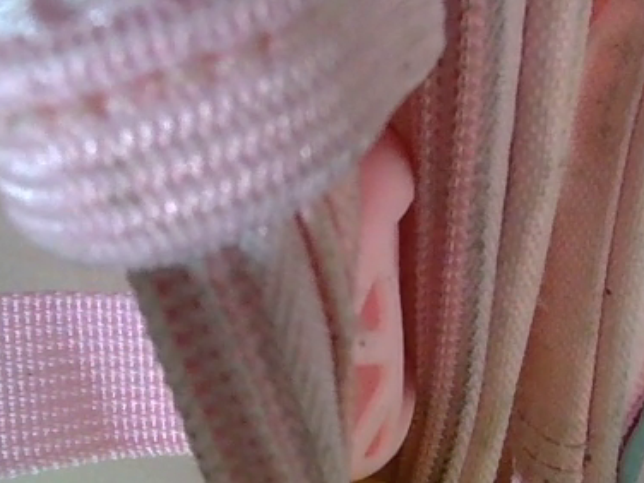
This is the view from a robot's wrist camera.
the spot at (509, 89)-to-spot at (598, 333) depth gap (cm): 2.5
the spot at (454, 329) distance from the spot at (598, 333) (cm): 2.9
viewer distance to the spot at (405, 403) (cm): 7.8
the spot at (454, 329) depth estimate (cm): 7.4
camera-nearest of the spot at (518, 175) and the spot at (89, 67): spot at (89, 67)
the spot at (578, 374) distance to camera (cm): 9.1
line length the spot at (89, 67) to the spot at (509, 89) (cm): 4.3
